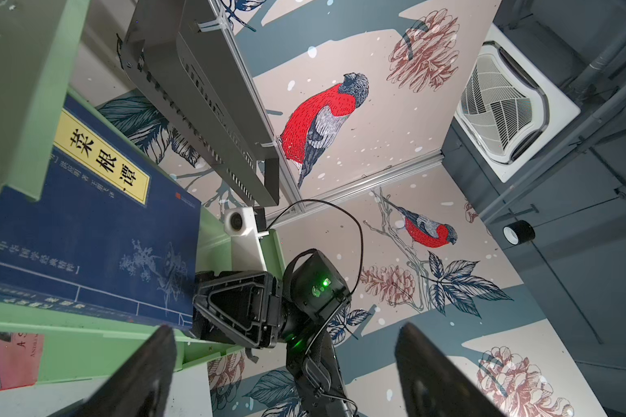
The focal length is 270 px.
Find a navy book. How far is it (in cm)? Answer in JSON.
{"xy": [94, 252], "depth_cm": 19.6}
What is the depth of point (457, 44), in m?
0.605
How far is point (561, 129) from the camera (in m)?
1.744
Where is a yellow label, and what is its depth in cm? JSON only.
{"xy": [76, 139], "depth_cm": 20.3}
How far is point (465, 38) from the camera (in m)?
0.597
